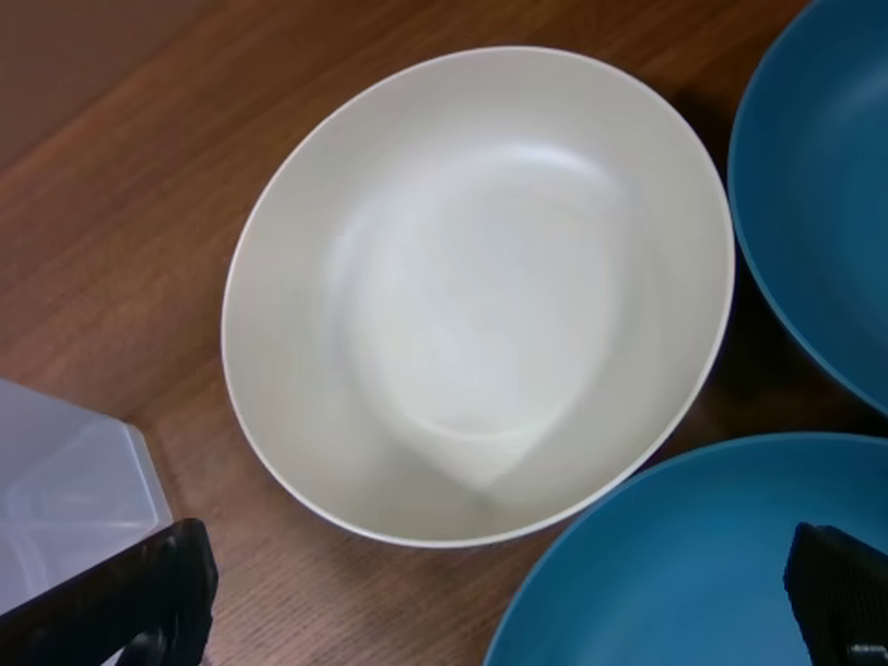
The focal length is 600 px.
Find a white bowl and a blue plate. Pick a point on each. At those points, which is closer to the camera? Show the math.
White bowl: at (481, 271), depth ≈ 27.7 cm
Blue plate: at (655, 589), depth ≈ 20.6 cm
Depths: 20.6 < 27.7
Answer: blue plate
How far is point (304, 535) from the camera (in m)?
0.26
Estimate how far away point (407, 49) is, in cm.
34.0
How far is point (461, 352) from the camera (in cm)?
26.6
